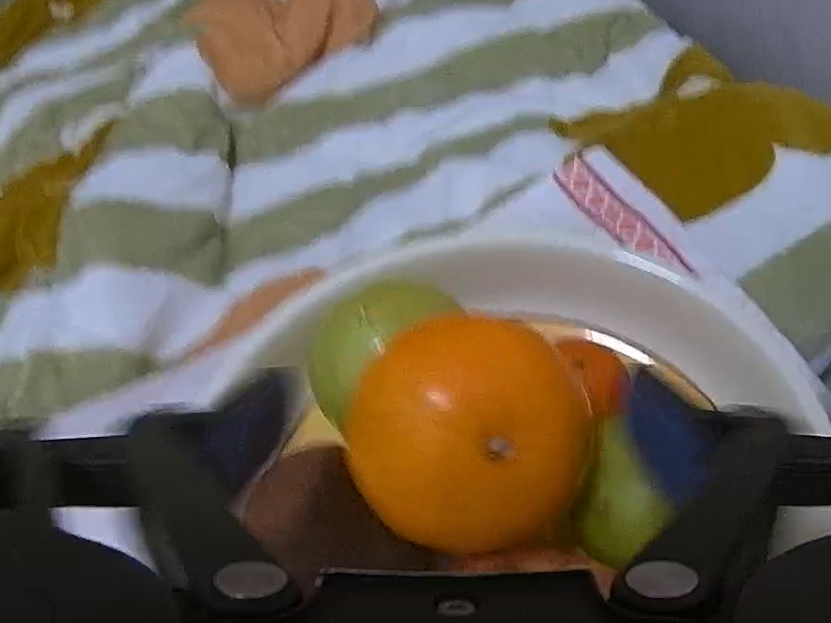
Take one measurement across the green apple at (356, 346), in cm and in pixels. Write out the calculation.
True size ≈ 4.7 cm
Endpoints: (312, 390), (422, 283)
Apparent size = sqrt((422 - 312)^2 + (390 - 283)^2) = 153 px
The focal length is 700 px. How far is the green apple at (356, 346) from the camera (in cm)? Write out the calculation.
Distance from the camera = focal length * true size / apparent size = 700 * 4.7 / 153 = 21.5 cm
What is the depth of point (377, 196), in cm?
57.4
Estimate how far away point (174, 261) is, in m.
0.512
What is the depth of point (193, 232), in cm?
54.3
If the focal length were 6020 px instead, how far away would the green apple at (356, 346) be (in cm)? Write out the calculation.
Distance from the camera = focal length * true size / apparent size = 6020 * 4.7 / 153 = 184.9 cm
